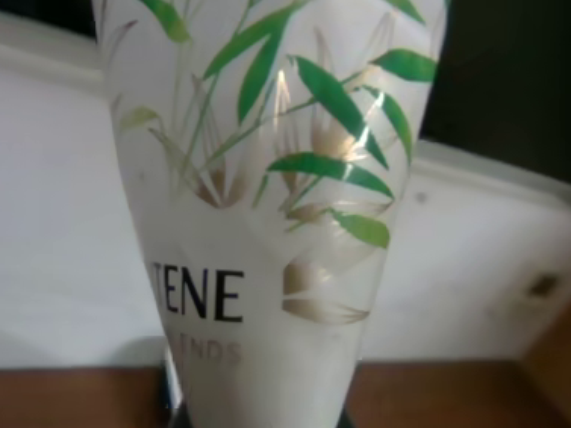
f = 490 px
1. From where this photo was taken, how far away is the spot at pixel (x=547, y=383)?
~103.5 centimetres
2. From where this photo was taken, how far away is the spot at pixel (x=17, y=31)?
~39.3 centimetres
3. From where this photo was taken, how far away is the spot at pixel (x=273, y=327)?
~6.3 centimetres
